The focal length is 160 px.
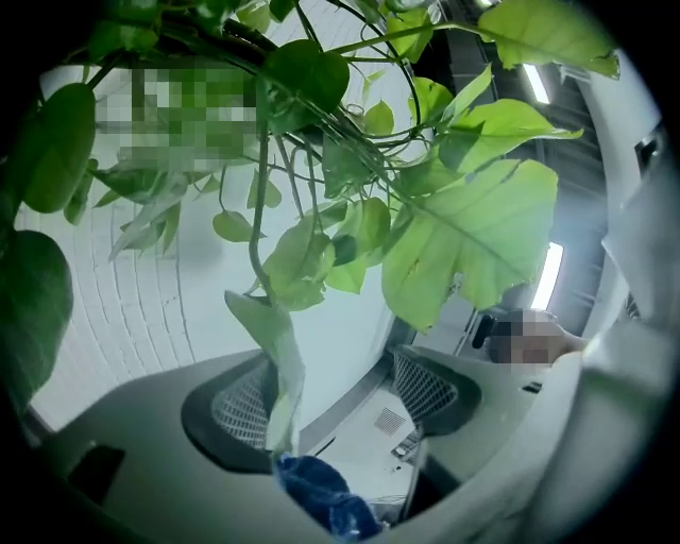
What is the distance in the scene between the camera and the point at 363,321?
141.7 centimetres

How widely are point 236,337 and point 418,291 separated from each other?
0.67 meters

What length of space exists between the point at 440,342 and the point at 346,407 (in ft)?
4.54

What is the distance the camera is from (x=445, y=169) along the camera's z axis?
0.17 metres

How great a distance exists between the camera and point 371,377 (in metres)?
2.02

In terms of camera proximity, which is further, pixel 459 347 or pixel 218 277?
pixel 459 347

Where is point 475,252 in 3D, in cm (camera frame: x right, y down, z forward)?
(11.2, -1.4, 10.7)

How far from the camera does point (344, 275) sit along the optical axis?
266 mm

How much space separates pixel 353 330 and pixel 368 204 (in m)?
1.21

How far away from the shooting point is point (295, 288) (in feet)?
0.80

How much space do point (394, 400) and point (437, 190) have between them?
2.86 meters

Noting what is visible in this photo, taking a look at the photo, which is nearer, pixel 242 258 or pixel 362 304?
pixel 242 258

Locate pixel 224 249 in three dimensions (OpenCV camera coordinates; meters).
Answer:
(-0.349, -0.063, 0.435)

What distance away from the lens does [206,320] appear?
0.43m

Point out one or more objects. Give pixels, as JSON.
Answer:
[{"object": "pale drooping leaf", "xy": [279, 357]}, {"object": "cloth", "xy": [318, 499]}]

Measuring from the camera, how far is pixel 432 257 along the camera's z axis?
0.12 m

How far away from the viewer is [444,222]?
13.8cm
